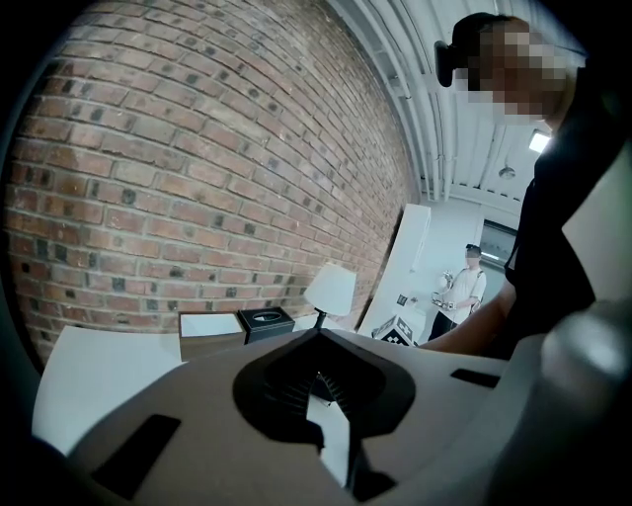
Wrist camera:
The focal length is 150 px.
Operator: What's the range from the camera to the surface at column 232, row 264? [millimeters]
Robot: around 469 mm
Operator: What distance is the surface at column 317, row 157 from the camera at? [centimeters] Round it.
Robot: around 58 cm
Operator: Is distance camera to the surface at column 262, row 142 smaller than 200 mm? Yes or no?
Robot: no
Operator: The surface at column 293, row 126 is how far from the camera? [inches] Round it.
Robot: around 18 in
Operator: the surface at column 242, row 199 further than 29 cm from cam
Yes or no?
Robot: yes
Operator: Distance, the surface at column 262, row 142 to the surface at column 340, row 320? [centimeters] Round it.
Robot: around 136 cm
